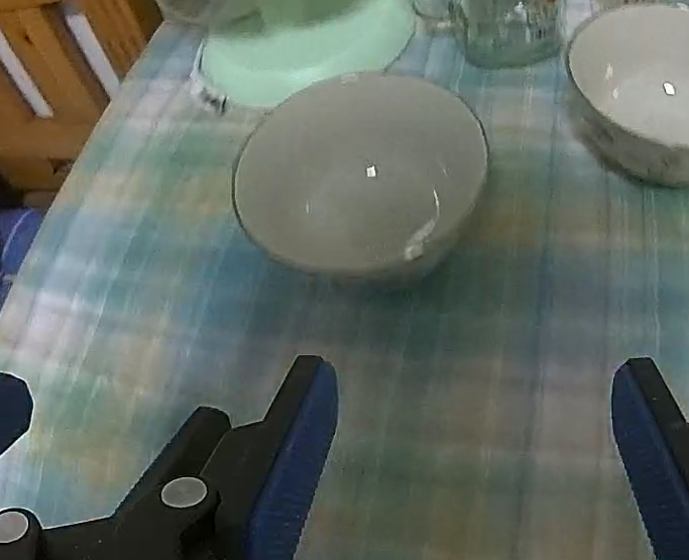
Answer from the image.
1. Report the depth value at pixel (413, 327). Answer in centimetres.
Approximately 31.9 centimetres.
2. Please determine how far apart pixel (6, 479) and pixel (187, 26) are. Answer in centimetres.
Approximately 39.4 centimetres.
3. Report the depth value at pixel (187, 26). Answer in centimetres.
Approximately 51.2 centimetres.
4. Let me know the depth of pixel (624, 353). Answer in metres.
Approximately 0.284 metres.
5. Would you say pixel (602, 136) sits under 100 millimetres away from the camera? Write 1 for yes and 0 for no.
0
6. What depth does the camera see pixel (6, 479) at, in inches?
Approximately 12.8 inches.
